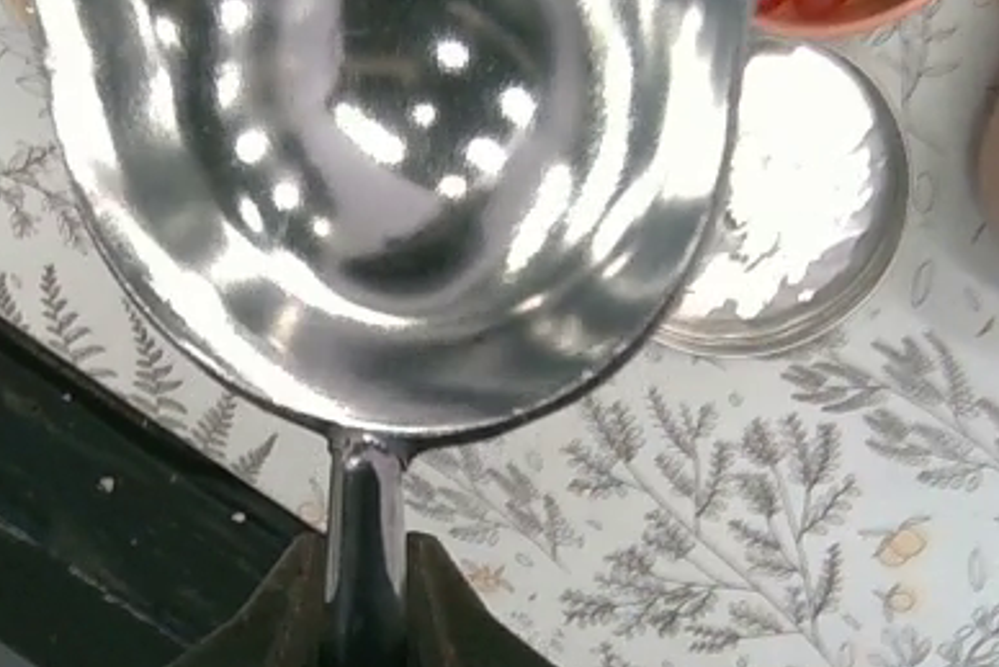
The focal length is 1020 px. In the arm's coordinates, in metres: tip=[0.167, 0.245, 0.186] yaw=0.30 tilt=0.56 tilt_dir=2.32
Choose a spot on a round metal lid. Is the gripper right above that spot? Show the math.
Round metal lid: pixel (799, 209)
Going straight down, the gripper lands at: (527, 292)
Offset right in the image ≈ 0.073 m
Offset up in the image ≈ 0.029 m
Image right, in the arm's axes = (cos(yaw), sin(yaw)) = (cos(0.30), sin(0.30)) = (0.955, 0.296)
Image up, in the arm's axes = (-sin(yaw), cos(yaw)) = (-0.296, 0.955)
Move = offset right * image right + offset up * image up = 0.073 * (0.955, 0.296) + 0.029 * (-0.296, 0.955) = (0.061, 0.049) m
Target = tip + move = (0.167, 0.245) + (0.061, 0.049) = (0.228, 0.294) m
Length of the move = sqrt(0.061^2 + 0.049^2) = 0.078 m
Lined up (within 0.02 m)? 0.078 >= 0.02, so no
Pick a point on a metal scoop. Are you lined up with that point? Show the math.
Metal scoop: pixel (377, 83)
Going straight down, the gripper lands at: (527, 292)
Offset right in the image ≈ 0.010 m (measured parallel to the ground, though from here the point appears left of the landing spot)
Offset up in the image ≈ 0.068 m
Image right, in the arm's axes = (cos(yaw), sin(yaw)) = (cos(0.30), sin(0.30)) = (0.955, 0.296)
Image up, in the arm's axes = (-sin(yaw), cos(yaw)) = (-0.296, 0.955)
Move = offset right * image right + offset up * image up = 0.010 * (0.955, 0.296) + 0.068 * (-0.296, 0.955) = (-0.011, 0.068) m
Target = tip + move = (0.167, 0.245) + (-0.011, 0.068) = (0.156, 0.313) m
Length of the move = sqrt((-0.011)^2 + 0.068^2) = 0.069 m
Lined up (within 0.02 m)? 0.069 >= 0.02, so no
